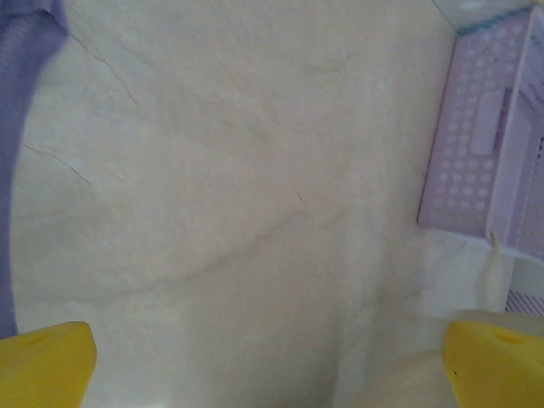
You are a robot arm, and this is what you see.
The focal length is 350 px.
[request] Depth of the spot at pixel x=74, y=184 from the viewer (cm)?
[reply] approx. 18.8 centimeters
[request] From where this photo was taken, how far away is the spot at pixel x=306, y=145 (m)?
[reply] approx. 0.294 meters
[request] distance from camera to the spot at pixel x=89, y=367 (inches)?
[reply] approx. 3.6 inches
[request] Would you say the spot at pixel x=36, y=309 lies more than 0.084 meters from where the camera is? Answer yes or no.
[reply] yes
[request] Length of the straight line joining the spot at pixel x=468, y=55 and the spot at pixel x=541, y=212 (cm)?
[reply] approx. 35.9 centimeters
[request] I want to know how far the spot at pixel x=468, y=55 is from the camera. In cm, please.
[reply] approx. 41.1 centimeters
